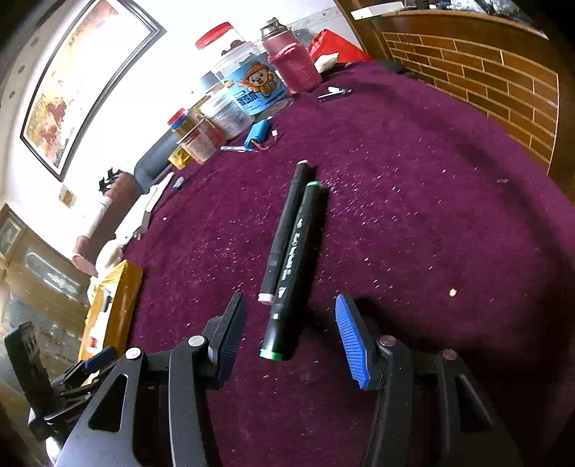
deeper object, pixel <227, 111> vs pixel <287, 136>:
Pixel <227, 111>.
pixel <267, 135> camera depth:
33.5 centimetres.
pixel <267, 135> ↔ pixel <335, 380> distance:
34.9 centimetres.
pixel <335, 380> depth:
10.5 centimetres.
